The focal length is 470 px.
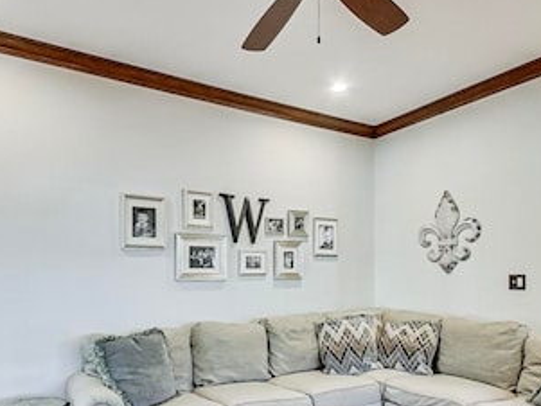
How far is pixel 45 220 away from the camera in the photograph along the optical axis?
3151mm

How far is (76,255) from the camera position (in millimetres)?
3223

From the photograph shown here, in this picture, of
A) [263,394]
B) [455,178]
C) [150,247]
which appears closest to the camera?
[263,394]

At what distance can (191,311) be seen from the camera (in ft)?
12.0

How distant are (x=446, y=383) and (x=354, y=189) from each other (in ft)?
7.20

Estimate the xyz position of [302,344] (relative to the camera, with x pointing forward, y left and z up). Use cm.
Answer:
(366, -25, -113)

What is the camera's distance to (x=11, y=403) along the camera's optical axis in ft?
9.07

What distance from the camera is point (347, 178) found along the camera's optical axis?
484 cm

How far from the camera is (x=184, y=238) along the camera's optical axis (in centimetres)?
368

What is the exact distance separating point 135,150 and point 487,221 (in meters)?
2.82

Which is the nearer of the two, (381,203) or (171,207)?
(171,207)

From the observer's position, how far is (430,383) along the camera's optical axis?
320 cm

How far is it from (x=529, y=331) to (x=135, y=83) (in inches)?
133

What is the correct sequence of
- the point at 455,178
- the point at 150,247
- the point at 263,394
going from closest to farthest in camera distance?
the point at 263,394, the point at 150,247, the point at 455,178

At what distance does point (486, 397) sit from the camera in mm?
2896

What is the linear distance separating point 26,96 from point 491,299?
12.3 ft

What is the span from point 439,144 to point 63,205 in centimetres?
317

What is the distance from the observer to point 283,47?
3386 mm

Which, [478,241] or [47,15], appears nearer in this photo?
[47,15]

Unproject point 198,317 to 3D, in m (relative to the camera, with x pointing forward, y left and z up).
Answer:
(3.69, 0.58, -0.93)

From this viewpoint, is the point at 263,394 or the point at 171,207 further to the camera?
the point at 171,207

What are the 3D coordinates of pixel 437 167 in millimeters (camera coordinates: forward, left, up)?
(4376, -1469, 275)

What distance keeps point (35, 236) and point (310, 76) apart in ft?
7.64
